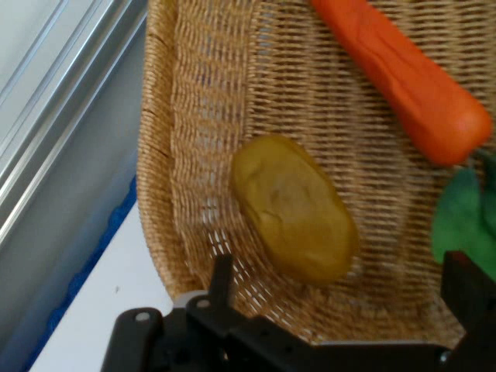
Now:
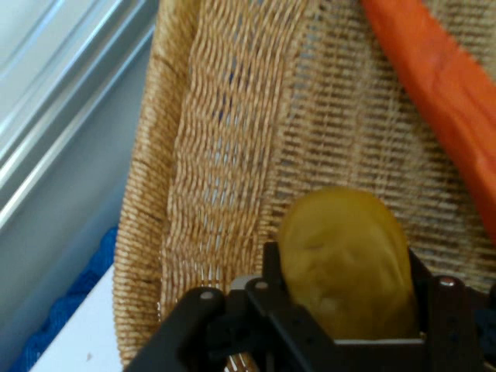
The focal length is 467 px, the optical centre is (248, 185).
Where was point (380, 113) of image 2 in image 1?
[324, 65]
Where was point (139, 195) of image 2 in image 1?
[150, 135]
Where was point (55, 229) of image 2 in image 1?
[68, 213]
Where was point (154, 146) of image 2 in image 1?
[157, 99]
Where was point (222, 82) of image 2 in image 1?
[202, 54]
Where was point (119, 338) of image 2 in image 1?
[147, 237]
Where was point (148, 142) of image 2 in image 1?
[152, 97]
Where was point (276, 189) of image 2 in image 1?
[252, 132]
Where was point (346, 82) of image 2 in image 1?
[296, 45]
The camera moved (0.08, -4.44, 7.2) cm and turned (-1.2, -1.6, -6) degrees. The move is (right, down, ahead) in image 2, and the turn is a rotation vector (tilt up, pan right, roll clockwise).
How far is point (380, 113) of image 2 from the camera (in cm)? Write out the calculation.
In image 1: (324, 65)
Lens distortion: small
With the camera's turn undone = (324, 65) rotated by (1.2, 1.6, 6) degrees = (351, 63)
Shift in y = 63 - 113 = -50 px
Pixels from centre = 63 - 185 = -122 px
Depth = (focal length · move down - pixels from centre · move ahead) / shift = (467 · (-4.44) - (-122) · 7.2) / (-50) = (-2073.48 - (-878.4)) / (-50) = -1195.08 / (-50) = 23.9 cm
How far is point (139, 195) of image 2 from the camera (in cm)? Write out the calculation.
In image 1: (150, 135)
Lens distortion: small
With the camera's turn undone = (150, 135) rotated by (1.2, 1.6, 6) degrees = (170, 116)
Shift in y = 116 - 195 = -79 px
Pixels from centre = 116 - 185 = -69 px
Depth = (focal length · move down - pixels from centre · move ahead) / shift = (467 · (-4.44) - (-69) · 7.2) / (-79) = (-2073.48 - (-496.8)) / (-79) = -1576.68 / (-79) = 20.0 cm
